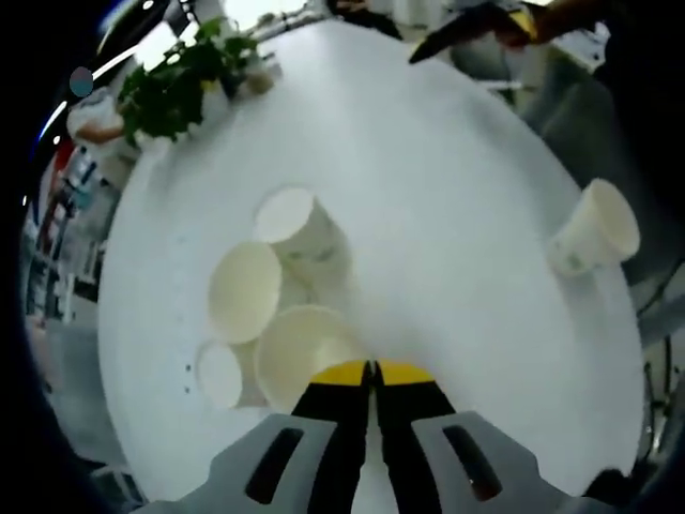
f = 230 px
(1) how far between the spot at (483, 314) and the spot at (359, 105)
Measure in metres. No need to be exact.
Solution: around 0.35m
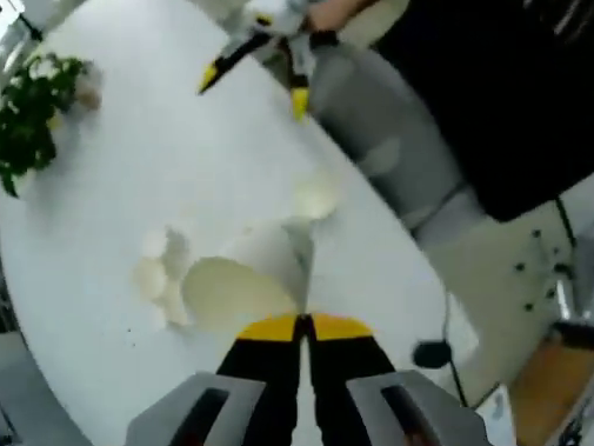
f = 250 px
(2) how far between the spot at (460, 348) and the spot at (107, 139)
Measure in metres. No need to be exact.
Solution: around 0.97m
